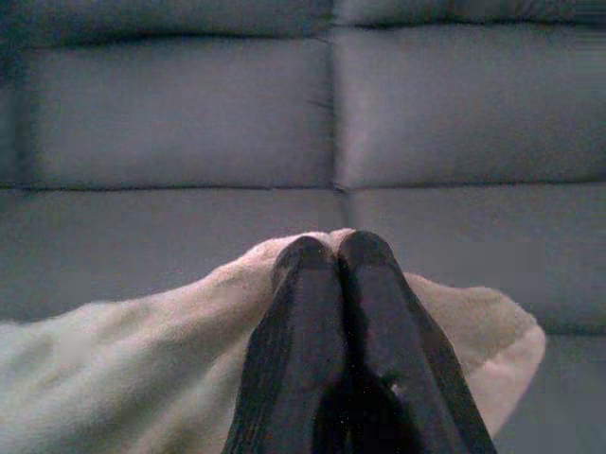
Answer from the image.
**Depth to the spot at pixel <586, 412>, please. (in cm) A rough figure will do. Tell me briefly.**
Roughly 32cm.

**Measure the spot at pixel <378, 138> to the spot at pixel <570, 374>, straight line. (in cm) A rough figure will do. Tell me briefly.**
42cm

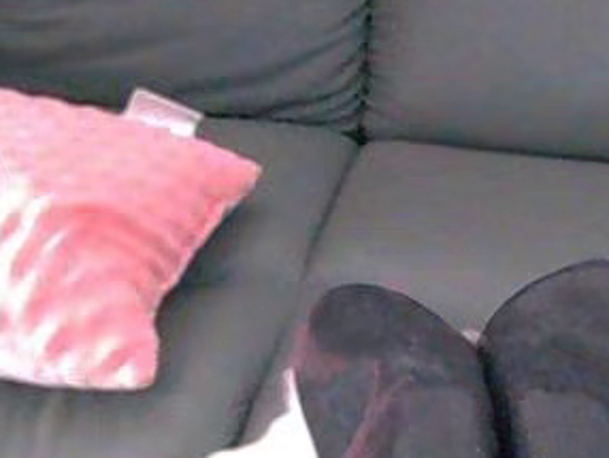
**Depth to the spot at pixel <458, 410>, please. (in cm) A rough figure will do. Tell me briefly.**
Roughly 7cm.

**Measure the spot at pixel <88, 414> to the spot at pixel <392, 277>, straight line. (in cm) A rough figure will do. Tell me briefly.**
23cm

